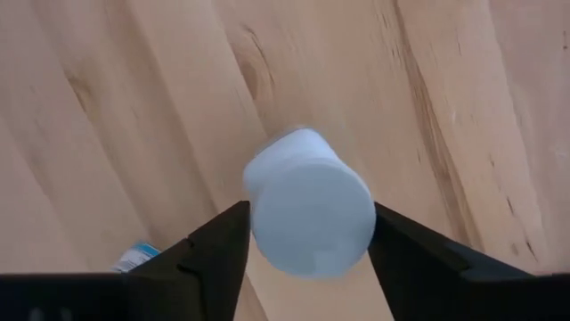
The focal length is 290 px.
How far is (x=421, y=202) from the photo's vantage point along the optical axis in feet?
0.579

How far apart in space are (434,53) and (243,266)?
0.495ft

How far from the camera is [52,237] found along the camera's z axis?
0.179 metres

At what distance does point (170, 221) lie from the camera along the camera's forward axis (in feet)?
0.581

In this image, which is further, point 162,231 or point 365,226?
point 162,231

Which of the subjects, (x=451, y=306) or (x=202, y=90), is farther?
(x=202, y=90)

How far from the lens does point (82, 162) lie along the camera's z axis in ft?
0.558

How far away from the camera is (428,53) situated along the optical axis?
160 mm

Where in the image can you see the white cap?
(310, 212)

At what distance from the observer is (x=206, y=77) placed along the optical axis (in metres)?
0.162

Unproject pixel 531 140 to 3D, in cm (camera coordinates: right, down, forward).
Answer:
(14.8, -1.2, 17.0)

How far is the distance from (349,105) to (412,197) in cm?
6.9

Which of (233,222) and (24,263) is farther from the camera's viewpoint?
(24,263)

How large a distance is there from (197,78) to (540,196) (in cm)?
21.8

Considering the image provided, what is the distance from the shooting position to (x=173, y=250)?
2.67 inches

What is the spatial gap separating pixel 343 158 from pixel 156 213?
0.387ft

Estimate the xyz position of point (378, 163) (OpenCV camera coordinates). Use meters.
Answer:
(0.058, 0.001, 0.172)

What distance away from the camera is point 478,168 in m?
0.173
